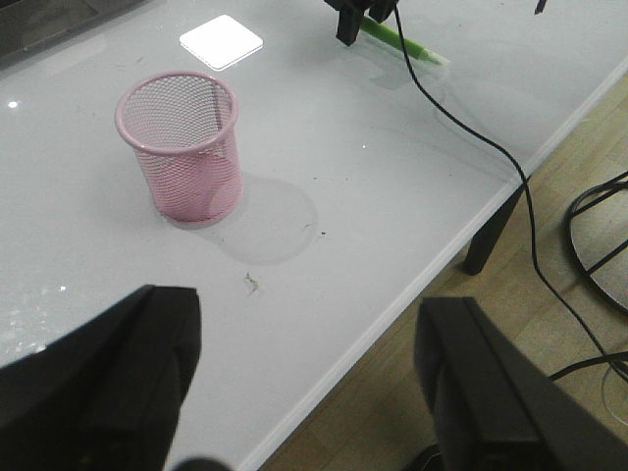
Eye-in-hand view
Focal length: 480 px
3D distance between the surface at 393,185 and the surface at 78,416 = 0.396 m
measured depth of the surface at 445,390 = 0.089 m
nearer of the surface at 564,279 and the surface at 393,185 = the surface at 393,185
